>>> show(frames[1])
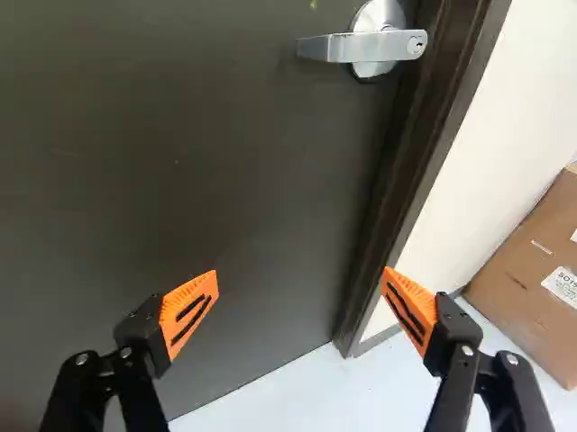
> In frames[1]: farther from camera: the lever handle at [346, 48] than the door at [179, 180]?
No
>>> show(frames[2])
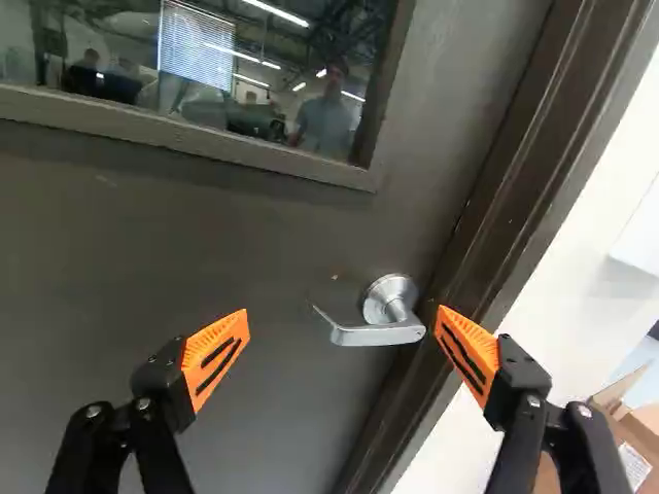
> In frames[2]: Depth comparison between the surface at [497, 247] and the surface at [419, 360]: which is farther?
I'd go with the surface at [419, 360].
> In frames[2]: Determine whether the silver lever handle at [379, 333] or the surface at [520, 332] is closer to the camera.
I'd say the silver lever handle at [379, 333].
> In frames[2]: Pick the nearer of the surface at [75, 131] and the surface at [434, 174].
That's the surface at [75, 131].
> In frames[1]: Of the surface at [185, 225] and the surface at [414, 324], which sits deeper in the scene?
The surface at [185, 225] is deeper.
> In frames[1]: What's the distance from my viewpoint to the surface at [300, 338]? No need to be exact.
It's about 760 millimeters away.
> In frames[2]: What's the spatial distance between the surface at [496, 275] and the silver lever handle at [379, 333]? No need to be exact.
Roughly 154 millimeters.
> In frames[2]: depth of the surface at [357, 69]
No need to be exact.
226 millimeters or so.
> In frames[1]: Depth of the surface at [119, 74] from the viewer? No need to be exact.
198 millimeters or so.
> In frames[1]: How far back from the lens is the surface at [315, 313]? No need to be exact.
Looks like 691 millimeters.
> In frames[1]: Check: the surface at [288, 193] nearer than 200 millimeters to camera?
No
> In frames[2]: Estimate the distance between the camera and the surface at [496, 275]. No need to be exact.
Somewhere near 286 millimeters.
